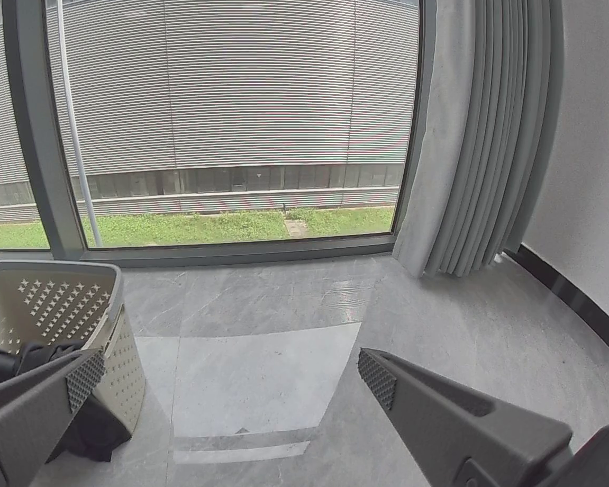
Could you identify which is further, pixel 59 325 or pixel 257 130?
pixel 257 130

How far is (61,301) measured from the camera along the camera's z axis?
0.472m

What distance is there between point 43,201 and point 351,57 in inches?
49.28

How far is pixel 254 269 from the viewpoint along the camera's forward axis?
3.647ft

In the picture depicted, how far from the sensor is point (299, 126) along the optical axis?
3.279ft

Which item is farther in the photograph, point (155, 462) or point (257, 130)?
point (257, 130)

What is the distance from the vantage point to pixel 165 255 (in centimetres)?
102.9

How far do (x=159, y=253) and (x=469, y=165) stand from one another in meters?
1.228

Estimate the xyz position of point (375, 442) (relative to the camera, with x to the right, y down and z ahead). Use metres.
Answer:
(0.190, 0.461, 0.590)

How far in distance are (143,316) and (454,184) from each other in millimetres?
1167

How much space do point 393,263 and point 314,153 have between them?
1.963 ft

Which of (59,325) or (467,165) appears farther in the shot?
(467,165)

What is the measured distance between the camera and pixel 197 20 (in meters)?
0.686

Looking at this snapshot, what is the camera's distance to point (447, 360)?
2.692 feet

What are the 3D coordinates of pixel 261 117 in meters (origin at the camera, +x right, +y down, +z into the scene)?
(-0.142, -0.457, 0.936)

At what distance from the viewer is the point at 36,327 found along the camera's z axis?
1.586ft

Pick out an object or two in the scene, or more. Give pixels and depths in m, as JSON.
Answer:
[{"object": "basket", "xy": [44, 305], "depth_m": 0.465}]

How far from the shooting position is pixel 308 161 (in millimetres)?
1084
